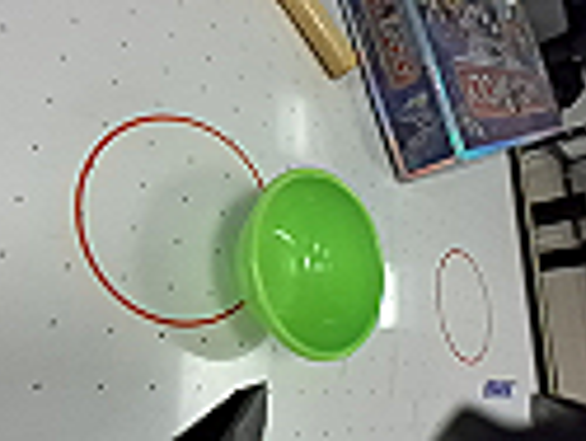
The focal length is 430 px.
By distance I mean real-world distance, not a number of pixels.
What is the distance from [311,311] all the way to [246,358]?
5.3cm

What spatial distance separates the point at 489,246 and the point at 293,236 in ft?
1.18

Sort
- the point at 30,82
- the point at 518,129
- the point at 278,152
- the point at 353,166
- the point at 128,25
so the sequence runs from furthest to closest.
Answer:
the point at 518,129
the point at 353,166
the point at 278,152
the point at 128,25
the point at 30,82

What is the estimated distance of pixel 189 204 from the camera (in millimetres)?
260

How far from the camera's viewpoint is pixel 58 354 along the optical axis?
200 millimetres

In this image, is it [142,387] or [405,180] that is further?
[405,180]

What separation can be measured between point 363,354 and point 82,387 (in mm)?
205

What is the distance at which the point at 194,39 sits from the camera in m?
0.29

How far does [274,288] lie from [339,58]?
8.30 inches

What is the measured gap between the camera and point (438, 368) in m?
0.41

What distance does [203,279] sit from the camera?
0.26 m

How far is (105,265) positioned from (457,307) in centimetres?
36.7

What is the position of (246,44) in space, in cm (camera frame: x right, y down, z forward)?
(-3.5, -13.2, 32.2)

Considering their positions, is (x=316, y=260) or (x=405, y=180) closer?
(x=316, y=260)

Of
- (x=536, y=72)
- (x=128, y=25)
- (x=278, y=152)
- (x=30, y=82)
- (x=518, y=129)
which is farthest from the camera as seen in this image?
(x=536, y=72)

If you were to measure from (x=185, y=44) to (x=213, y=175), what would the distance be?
0.292ft

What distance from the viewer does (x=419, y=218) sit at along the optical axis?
1.441 feet

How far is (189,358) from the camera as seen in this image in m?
0.24

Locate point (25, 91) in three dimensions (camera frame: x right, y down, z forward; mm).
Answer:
(-127, -62, 214)

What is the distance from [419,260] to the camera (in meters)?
0.42

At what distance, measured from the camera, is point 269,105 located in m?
0.33

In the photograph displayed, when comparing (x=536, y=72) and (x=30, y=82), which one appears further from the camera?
(x=536, y=72)

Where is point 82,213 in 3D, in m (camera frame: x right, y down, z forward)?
(-0.104, -0.003, 0.219)
